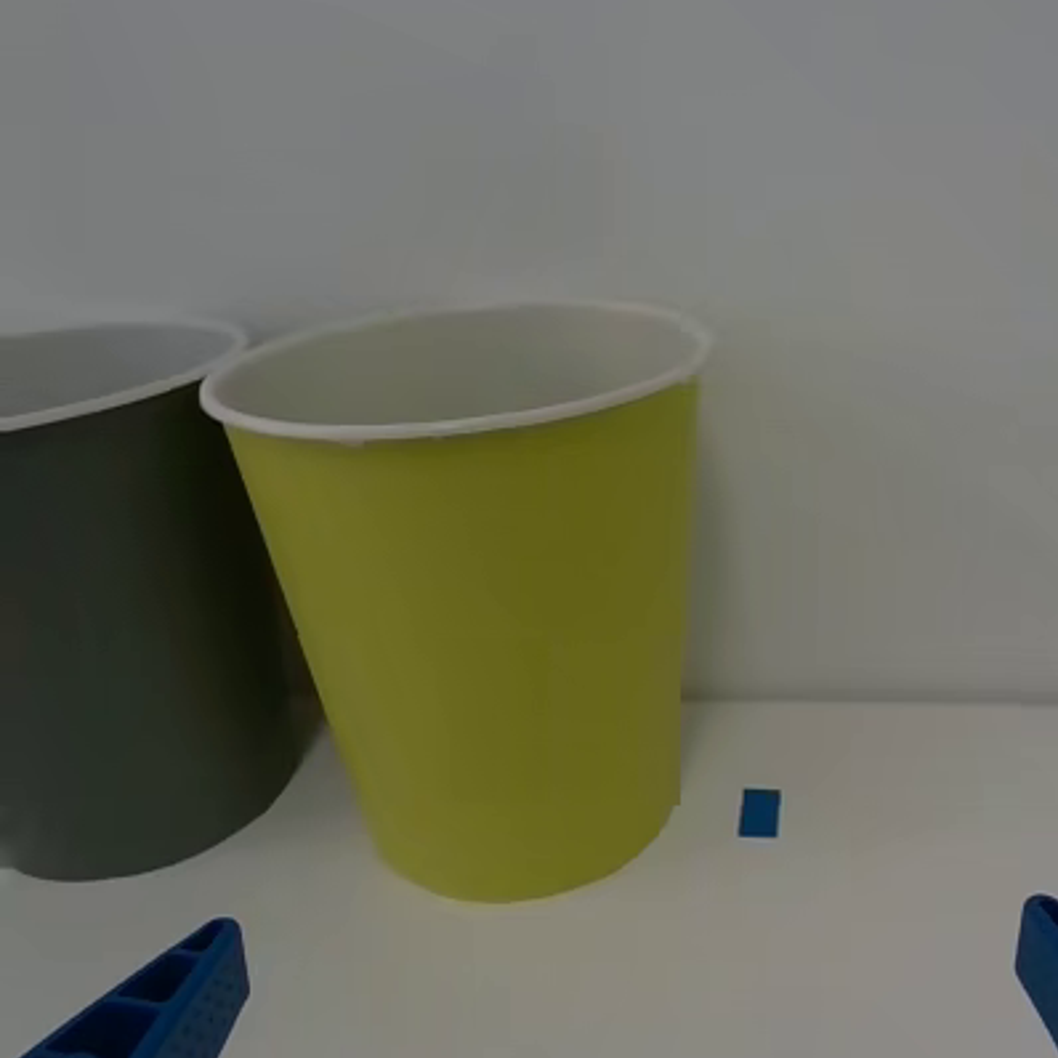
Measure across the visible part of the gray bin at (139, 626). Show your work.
Real size: about 27.3 cm
Edges: (148, 325), (148, 867)
Size in the image = 867 - 325 = 542 px
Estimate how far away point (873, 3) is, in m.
0.439
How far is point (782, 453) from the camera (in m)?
0.545
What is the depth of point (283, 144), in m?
0.493
